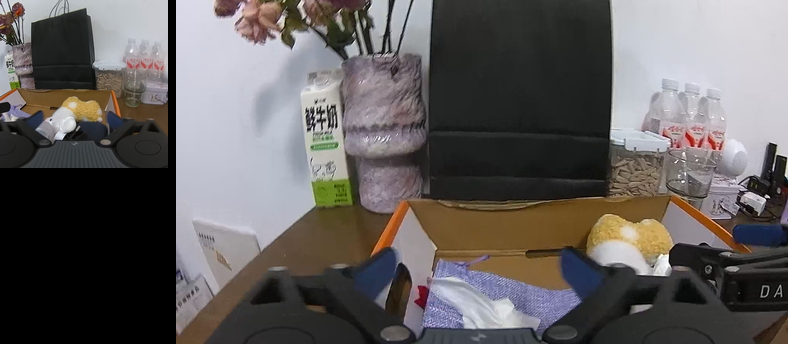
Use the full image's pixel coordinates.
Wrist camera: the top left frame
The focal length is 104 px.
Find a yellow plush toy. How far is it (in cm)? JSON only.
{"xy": [82, 109], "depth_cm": 23.9}
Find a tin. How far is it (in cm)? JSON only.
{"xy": [155, 94], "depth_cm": 28.6}
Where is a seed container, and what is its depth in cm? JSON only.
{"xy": [109, 78], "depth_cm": 34.8}
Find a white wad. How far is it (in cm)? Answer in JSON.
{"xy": [67, 124], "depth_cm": 17.5}
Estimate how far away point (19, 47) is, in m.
0.393
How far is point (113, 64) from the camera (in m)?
0.342
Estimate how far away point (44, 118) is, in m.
0.290
